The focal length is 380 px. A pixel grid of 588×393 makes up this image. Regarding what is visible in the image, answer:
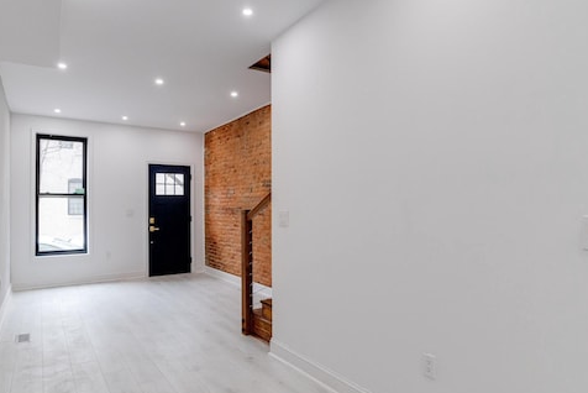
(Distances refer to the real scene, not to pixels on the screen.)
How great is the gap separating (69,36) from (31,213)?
3.85 meters

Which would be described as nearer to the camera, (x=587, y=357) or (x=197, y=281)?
(x=587, y=357)

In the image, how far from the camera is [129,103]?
5446 millimetres

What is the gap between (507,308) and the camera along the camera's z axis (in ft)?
5.95

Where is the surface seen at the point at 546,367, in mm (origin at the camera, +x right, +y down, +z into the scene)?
(1064, 726, 1672)

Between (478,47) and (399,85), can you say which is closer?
(478,47)

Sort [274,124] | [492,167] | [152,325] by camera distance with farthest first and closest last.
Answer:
[152,325] > [274,124] > [492,167]

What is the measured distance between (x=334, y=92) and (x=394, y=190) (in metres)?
0.93

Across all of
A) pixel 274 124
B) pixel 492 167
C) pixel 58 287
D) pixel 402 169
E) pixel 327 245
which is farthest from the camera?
pixel 58 287

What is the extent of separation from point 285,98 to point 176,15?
43.9 inches

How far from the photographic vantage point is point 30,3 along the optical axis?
6.49 ft

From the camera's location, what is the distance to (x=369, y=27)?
2548mm

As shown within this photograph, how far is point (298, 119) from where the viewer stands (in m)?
3.19

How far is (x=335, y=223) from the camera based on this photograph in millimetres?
2788

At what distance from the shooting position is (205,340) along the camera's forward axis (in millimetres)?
3729

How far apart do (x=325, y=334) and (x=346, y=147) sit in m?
1.39

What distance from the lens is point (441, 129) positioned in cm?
211

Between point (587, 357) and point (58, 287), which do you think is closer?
point (587, 357)

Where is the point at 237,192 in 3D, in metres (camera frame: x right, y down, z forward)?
(-0.97, -0.07, 6.40)

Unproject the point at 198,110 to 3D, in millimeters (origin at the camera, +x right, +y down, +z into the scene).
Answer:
(-1532, -1362, 5938)

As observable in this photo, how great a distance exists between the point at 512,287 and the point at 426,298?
47 cm

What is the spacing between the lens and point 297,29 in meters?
3.21

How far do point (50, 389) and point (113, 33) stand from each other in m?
2.96
